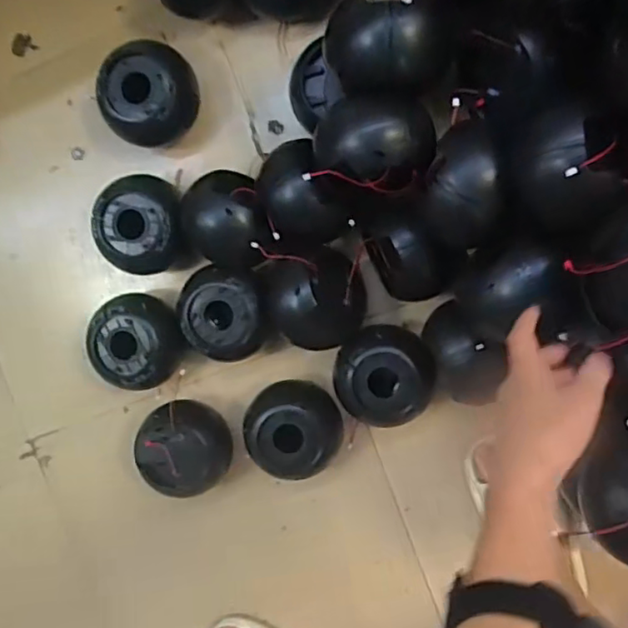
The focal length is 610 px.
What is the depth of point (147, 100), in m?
0.754
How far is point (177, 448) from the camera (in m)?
0.803
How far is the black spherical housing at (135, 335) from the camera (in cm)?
84.6
